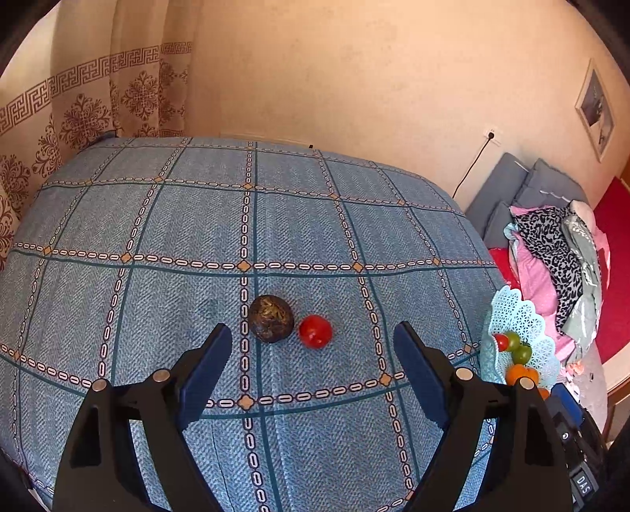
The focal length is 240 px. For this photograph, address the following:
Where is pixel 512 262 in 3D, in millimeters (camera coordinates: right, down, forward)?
(1176, 16, 1068)

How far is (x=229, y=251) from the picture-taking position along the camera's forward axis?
240mm

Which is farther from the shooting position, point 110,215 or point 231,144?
point 231,144

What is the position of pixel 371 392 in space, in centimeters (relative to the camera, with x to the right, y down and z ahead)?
(5.3, 11.9, 19.0)

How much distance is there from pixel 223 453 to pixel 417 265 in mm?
299

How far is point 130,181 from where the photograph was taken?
0.817 feet

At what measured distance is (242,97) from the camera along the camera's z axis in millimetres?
805

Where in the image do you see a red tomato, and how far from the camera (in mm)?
(315, 331), 193 mm

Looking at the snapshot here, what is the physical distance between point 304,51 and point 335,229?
33.84 inches

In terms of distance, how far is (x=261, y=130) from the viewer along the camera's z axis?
3.074 feet

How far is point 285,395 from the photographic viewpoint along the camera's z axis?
0.170 m

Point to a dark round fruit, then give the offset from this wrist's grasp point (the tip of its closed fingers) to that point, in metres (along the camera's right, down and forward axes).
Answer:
[271,318], offset (-0.032, 0.012, 0.058)

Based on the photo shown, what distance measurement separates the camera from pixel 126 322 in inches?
6.22

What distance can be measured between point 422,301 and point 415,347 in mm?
204

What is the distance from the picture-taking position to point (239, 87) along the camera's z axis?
76.7 cm

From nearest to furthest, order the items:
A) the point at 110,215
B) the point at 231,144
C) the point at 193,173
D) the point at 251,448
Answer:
the point at 251,448
the point at 110,215
the point at 193,173
the point at 231,144

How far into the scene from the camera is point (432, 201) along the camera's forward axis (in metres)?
0.432

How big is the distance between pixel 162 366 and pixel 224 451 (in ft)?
0.269

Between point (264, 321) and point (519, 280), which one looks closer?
point (264, 321)
